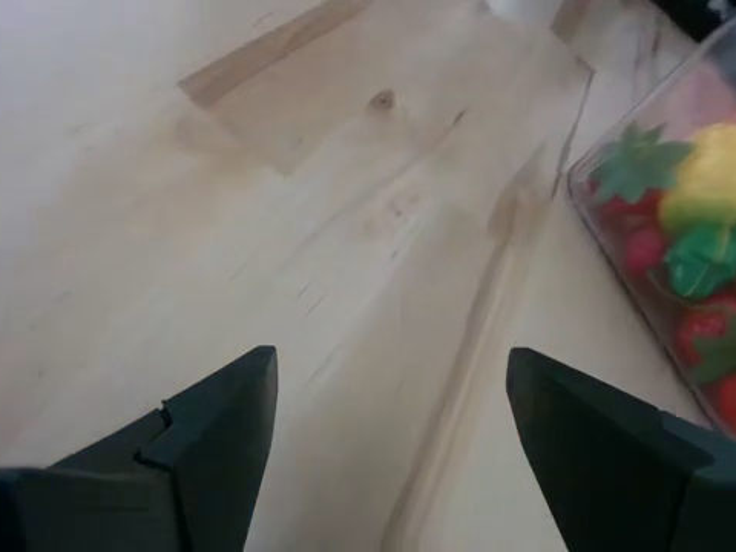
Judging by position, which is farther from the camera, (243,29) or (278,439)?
(243,29)

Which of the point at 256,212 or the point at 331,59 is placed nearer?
the point at 256,212

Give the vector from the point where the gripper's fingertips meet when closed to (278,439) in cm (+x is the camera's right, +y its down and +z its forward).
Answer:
(-2.7, 1.8, 0.4)

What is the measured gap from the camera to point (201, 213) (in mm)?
131

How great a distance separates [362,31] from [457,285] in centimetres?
12.2

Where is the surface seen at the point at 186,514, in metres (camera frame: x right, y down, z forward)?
(-0.023, 0.030, 0.061)

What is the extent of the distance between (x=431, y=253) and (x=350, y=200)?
0.033 meters

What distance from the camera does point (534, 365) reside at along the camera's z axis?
0.312ft

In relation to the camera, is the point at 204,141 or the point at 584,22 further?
the point at 584,22

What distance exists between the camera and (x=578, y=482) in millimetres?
80

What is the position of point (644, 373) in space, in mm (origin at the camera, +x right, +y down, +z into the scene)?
(110, 39, 201)

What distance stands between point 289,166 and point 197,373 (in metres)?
0.073

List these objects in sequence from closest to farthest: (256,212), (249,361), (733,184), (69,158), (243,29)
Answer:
(249,361)
(69,158)
(256,212)
(243,29)
(733,184)

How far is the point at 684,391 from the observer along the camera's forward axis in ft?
0.686

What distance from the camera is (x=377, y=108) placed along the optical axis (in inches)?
7.64

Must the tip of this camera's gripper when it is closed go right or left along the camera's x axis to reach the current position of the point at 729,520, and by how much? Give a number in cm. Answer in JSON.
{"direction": "right", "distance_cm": 3.2}

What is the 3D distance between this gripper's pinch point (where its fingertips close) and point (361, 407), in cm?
2.5

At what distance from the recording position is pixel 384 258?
0.157m

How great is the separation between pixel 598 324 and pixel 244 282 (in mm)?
144

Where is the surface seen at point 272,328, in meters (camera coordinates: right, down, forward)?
(-0.025, 0.014, 0.126)

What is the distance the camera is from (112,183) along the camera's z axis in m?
0.122

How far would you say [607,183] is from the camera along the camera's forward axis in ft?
0.737

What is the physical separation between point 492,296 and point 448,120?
85 millimetres

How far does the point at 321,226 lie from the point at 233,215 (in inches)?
1.07

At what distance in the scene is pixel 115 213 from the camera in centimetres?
11.9

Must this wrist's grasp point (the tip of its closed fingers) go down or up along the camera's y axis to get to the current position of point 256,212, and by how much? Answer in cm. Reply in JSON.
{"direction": "up", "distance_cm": 3.8}

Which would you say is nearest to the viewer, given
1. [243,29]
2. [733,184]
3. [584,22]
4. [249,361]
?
[249,361]
